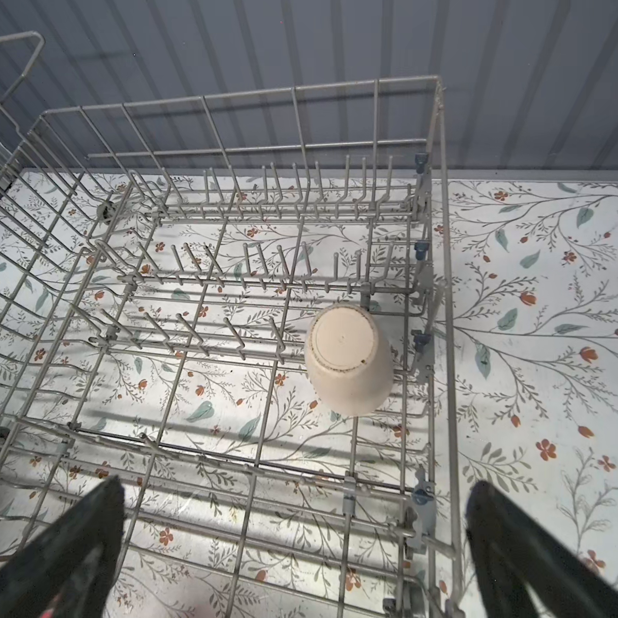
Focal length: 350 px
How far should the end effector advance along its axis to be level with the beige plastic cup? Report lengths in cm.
13.9 centimetres
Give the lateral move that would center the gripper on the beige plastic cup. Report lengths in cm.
right 3.7 centimetres
